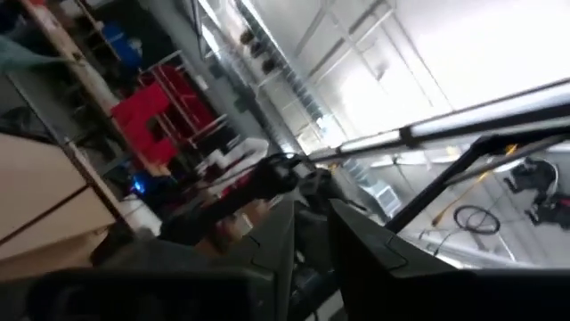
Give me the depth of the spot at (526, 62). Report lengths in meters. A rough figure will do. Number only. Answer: 1.81
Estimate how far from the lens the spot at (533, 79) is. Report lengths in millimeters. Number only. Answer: 1831
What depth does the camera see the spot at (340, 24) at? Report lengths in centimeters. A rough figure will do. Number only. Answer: 285
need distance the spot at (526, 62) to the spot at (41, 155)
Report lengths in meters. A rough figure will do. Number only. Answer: 2.44
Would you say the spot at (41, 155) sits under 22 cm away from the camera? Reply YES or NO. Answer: NO
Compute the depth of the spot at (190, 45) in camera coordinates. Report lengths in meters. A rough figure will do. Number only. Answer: 4.51
